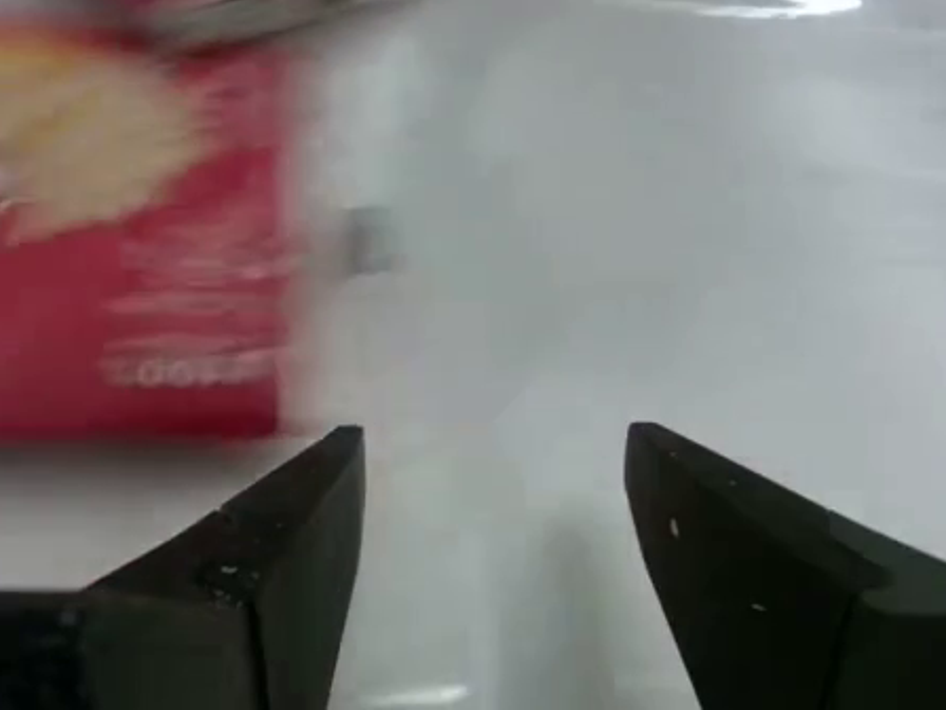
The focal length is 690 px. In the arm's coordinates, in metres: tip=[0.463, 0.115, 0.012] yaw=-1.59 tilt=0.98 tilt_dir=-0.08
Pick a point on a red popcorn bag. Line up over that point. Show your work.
Red popcorn bag: pixel (24, 254)
Spot straight below the gripper: (480, 478)
Offset right in the picture ≈ -0.078 m
Offset up in the picture ≈ 0.026 m
Picture right, in the arm's axes = (cos(yaw), sin(yaw)) = (cos(-1.59), sin(-1.59)) = (-0.019, -1.000)
Picture up, in the arm's axes = (-sin(yaw), cos(yaw)) = (1.000, -0.019)
Move = offset right × picture right + offset up × picture up = -0.078 × (-0.019, -1.000) + 0.026 × (1.000, -0.019) = (0.027, 0.078) m
New position = tip + move = (0.463, 0.115) + (0.027, 0.078) = (0.490, 0.193) m
Distance to move = √(0.027² + 0.078²) = 0.083 m
Lined up to begin with (within 0.02 m)? 0.083 ≥ 0.02, so no
